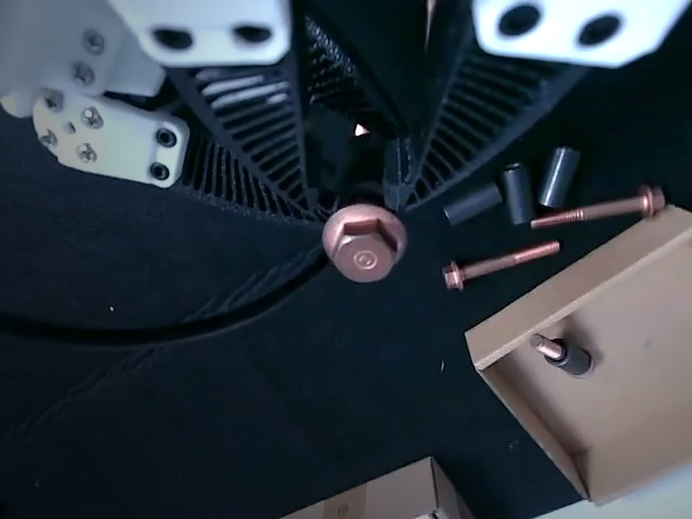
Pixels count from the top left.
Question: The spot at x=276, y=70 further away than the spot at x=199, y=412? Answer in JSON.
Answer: {"result": false}

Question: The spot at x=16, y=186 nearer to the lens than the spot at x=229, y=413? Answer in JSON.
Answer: {"result": true}

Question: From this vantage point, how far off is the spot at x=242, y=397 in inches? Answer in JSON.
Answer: {"result_in": 12.8}

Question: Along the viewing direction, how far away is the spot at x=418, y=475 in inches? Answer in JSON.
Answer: {"result_in": 12.7}

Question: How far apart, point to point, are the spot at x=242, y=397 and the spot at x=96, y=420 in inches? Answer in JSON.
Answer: {"result_in": 4.2}

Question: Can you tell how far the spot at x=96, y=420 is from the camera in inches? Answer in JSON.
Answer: {"result_in": 13.4}

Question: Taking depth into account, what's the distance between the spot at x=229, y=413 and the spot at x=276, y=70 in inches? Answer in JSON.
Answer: {"result_in": 11.3}

